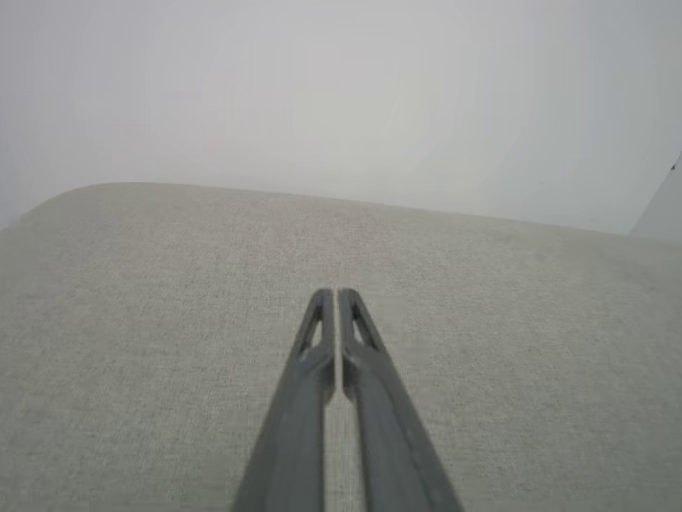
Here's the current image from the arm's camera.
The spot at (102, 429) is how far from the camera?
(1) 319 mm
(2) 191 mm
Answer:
(2) 191 mm
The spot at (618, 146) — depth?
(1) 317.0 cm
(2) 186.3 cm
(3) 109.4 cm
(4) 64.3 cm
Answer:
(4) 64.3 cm
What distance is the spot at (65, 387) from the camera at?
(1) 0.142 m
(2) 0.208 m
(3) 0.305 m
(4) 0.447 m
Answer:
(2) 0.208 m
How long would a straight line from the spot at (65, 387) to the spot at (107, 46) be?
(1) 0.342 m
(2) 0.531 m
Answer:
(2) 0.531 m
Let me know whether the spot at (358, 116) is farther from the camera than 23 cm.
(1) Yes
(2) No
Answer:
(1) Yes
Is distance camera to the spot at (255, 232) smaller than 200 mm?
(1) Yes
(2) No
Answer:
(2) No
